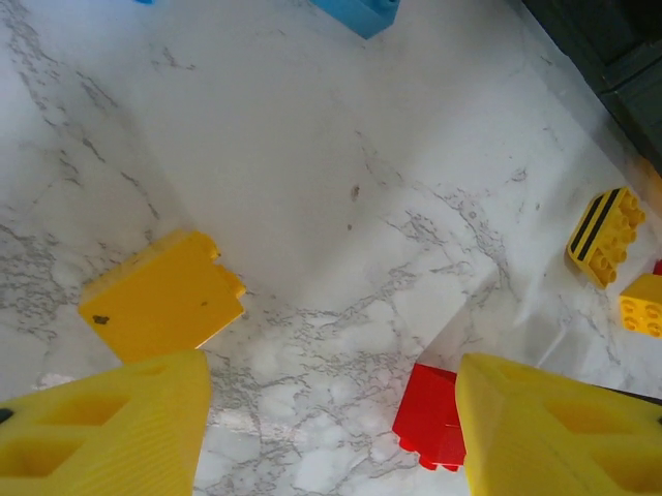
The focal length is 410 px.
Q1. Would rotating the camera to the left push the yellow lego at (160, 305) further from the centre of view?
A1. no

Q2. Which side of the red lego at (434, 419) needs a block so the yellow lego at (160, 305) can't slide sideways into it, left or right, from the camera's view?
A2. left

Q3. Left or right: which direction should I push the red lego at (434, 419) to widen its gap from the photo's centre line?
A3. right

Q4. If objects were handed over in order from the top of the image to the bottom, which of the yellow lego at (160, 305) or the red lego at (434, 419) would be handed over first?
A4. the yellow lego

